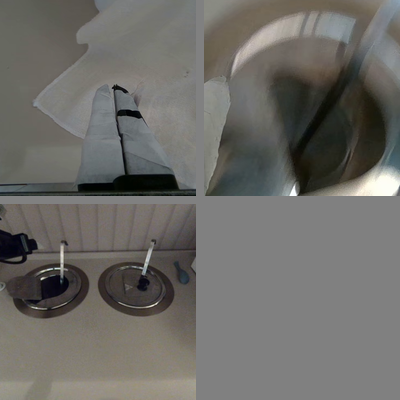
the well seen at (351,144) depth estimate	279 mm
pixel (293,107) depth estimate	276 mm
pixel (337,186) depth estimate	267 mm
